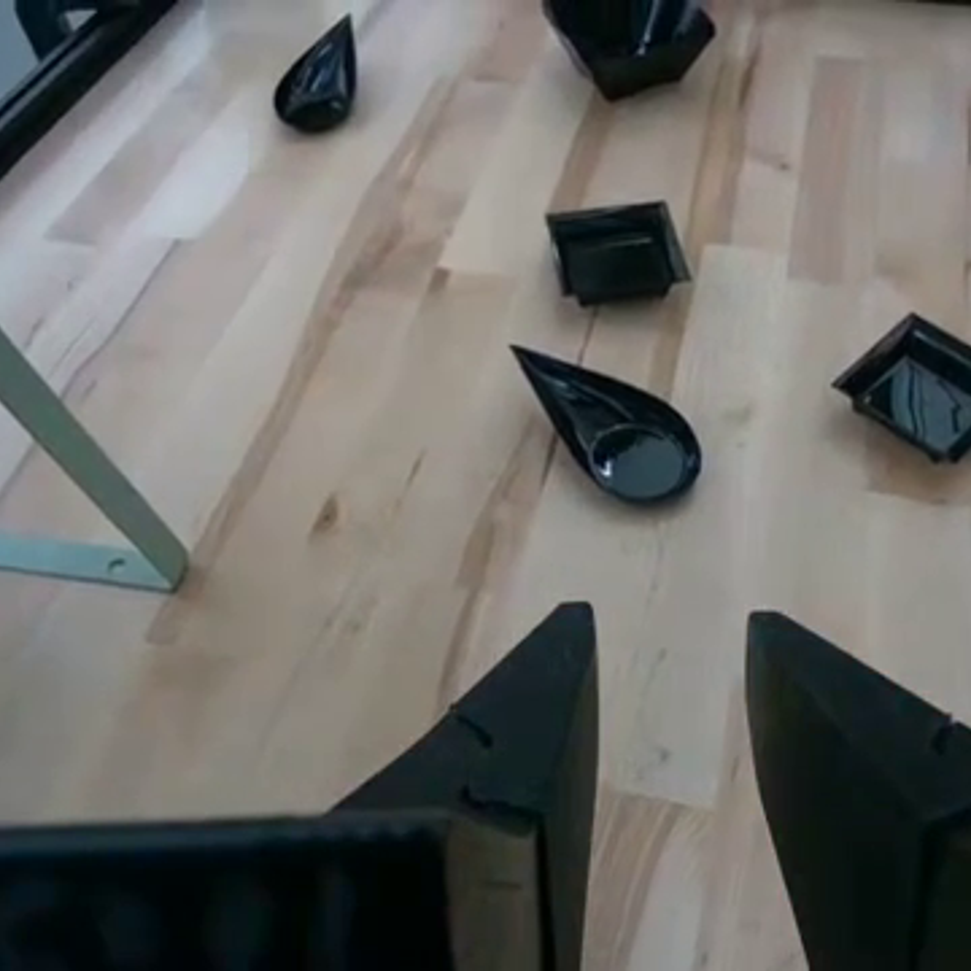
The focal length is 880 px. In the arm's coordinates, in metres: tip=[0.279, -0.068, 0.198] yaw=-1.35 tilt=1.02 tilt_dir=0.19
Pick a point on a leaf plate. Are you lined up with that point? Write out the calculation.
Leaf plate: pixel (608, 430)
Where the gripper would land if lowered vertically: (604, 960)
Offset right in the image ≈ 0.001 m
Offset up in the image ≈ 0.195 m
Image right, in the arm's axes = (cos(yaw), sin(yaw)) = (cos(-1.35), sin(-1.35)) = (0.219, -0.976)
Image up, in the arm's axes = (-sin(yaw), cos(yaw)) = (0.976, 0.219)
Move = offset right × image right + offset up × image up = 0.001 × (0.219, -0.976) + 0.195 × (0.976, 0.219) = (0.191, 0.042) m
Target = tip + move = (0.279, -0.068) + (0.191, 0.042) = (0.470, -0.026) m
Length of the move = √(0.191² + 0.042²) = 0.196 m
Lined up (within 0.02 m)? 0.196 ≥ 0.02, so no
